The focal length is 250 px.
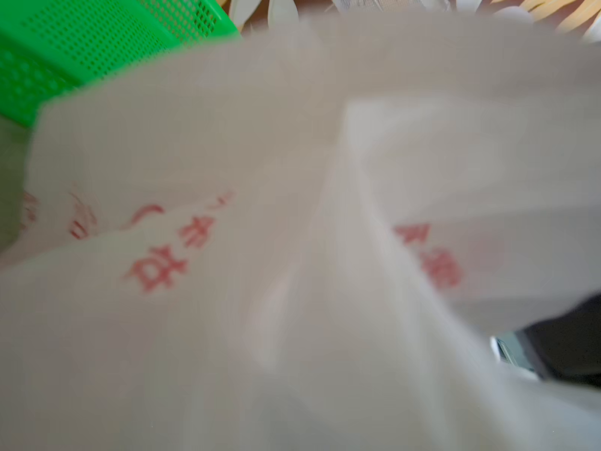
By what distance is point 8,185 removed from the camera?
18.4 centimetres

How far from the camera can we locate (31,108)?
0.618ft

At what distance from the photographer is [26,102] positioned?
18.4 centimetres

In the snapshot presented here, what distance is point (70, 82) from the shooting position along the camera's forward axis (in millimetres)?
159

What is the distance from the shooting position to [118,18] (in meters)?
0.354

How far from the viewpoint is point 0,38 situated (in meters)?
0.136
